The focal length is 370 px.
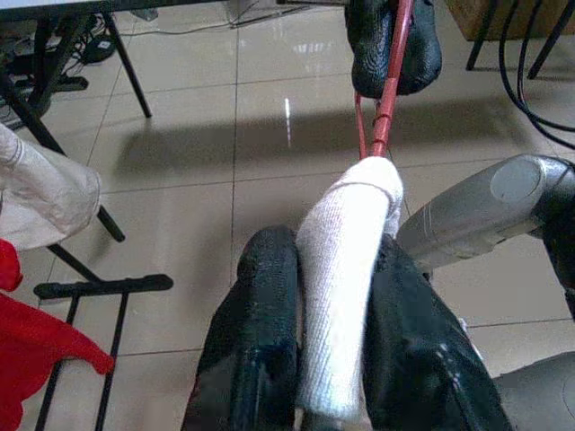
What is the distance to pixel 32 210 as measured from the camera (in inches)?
26.41

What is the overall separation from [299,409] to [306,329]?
0.014 metres

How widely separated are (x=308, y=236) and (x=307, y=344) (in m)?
0.022

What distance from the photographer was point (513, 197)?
0.393m

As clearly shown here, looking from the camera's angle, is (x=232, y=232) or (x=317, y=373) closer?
(x=317, y=373)

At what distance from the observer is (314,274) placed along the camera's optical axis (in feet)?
0.231

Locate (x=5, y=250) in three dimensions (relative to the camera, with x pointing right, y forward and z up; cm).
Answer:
(-37.6, 47.6, -4.0)

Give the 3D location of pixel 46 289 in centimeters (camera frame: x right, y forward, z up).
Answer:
(-67.7, 99.9, -19.1)

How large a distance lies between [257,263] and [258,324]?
0.64 inches

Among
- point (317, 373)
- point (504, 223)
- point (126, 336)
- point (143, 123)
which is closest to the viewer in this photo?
point (317, 373)

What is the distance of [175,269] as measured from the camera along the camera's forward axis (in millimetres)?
1038

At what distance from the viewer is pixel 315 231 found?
75mm

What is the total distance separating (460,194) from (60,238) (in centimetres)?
71.8

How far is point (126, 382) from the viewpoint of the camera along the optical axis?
890 mm

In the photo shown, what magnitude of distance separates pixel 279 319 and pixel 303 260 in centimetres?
1.6

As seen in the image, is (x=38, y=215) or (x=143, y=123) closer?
(x=38, y=215)

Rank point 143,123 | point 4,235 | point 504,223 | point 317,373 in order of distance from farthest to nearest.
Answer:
point 143,123
point 4,235
point 504,223
point 317,373

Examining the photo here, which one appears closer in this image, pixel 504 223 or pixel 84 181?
pixel 504 223

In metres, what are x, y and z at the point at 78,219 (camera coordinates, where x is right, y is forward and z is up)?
(-0.422, 0.717, 0.002)

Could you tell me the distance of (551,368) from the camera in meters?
0.305

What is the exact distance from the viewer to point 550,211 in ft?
1.216

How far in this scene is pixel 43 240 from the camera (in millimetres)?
695
